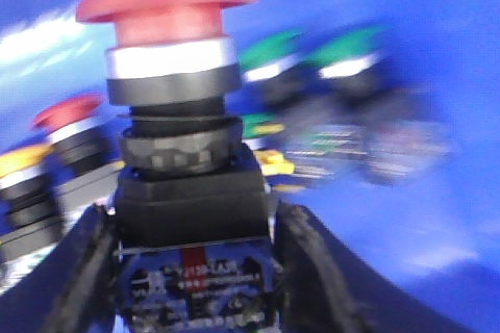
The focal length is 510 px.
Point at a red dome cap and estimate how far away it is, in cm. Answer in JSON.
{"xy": [165, 11], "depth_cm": 10.6}
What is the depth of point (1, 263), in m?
0.253
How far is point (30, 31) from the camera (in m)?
0.295
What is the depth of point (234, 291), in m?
0.115
